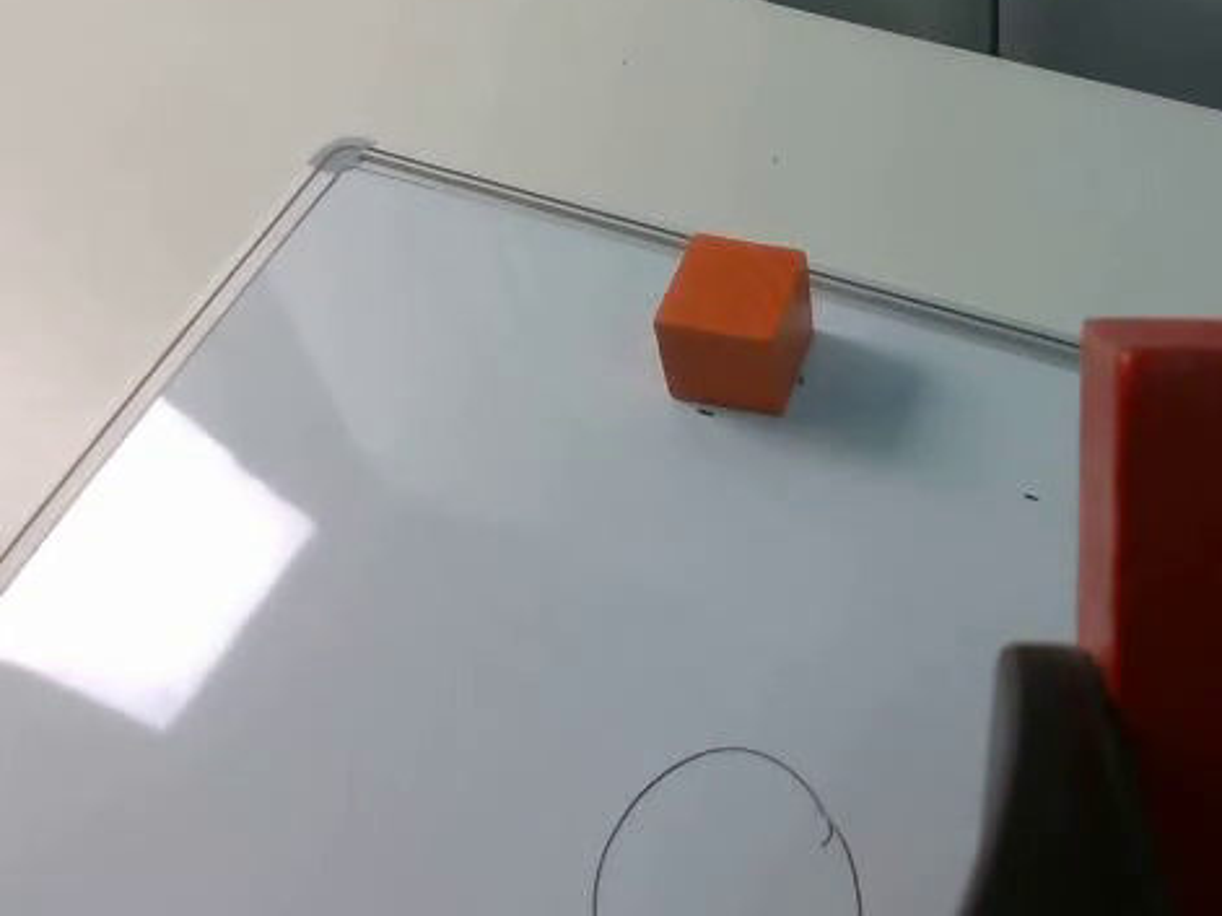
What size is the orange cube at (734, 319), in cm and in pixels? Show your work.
Real size ≈ 6.7 cm
Edges: (719, 404), (748, 243)
Size in the image = √((748 − 719)² + (404 − 243)²) = 164 px
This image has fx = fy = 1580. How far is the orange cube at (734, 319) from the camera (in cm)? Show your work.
Depth = focal length × real size / size in the image = 1580 × 6.7 / 164 = 64.5 cm
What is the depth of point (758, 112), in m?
0.768
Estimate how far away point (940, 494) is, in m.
0.615
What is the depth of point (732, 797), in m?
0.546
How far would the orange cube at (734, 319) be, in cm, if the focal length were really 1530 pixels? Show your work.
Depth = focal length × real size / size in the image = 1530 × 6.7 / 164 = 62.5 cm
